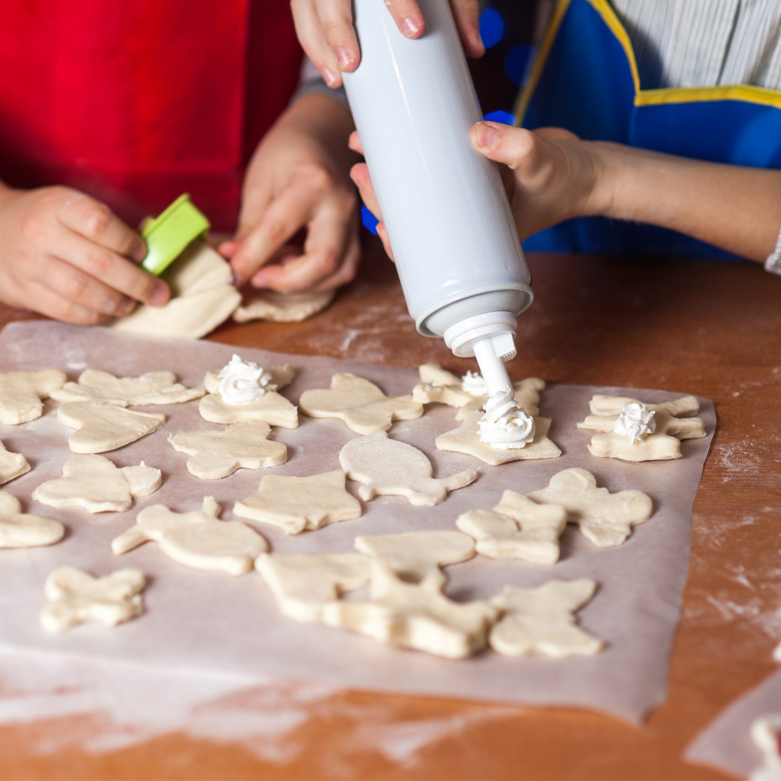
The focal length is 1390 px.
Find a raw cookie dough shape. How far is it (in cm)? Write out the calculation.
Location: (413, 616)
Endpoints: (321, 607), (488, 628)
Apparent span = sqrt((488 - 321)**2 + (628 - 607)**2) = 168 px
Physical span ~ 6.6 cm
Depth = focal length * physical span / apparent span = 1390 * 6.6 / 168 = 54.6 cm
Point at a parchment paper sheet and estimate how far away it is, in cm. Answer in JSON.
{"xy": [248, 606], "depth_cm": 56.2}
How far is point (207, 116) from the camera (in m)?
0.981
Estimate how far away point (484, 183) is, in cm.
64.5
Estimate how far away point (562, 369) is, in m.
0.775
